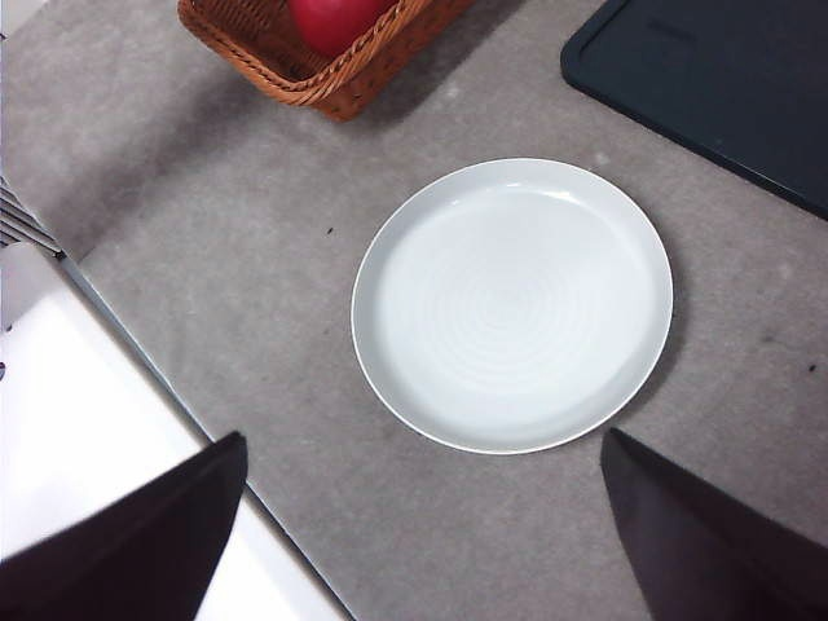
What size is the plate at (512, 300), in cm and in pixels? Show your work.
Real size ≈ 18.4 cm
Edges: (352, 306), (672, 306)
Size in pixels = 672 − 352 = 320 px
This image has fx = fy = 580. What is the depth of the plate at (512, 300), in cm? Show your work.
Distance = focal length × real size ÷ size in pixels = 580 × 18.4 ÷ 320 = 33.4 cm
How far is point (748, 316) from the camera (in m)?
0.31
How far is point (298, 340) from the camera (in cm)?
38.6
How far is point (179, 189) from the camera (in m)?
0.47
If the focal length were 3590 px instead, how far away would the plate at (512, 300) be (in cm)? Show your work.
Distance = focal length × real size ÷ size in pixels = 3590 × 18.4 ÷ 320 = 206.4 cm
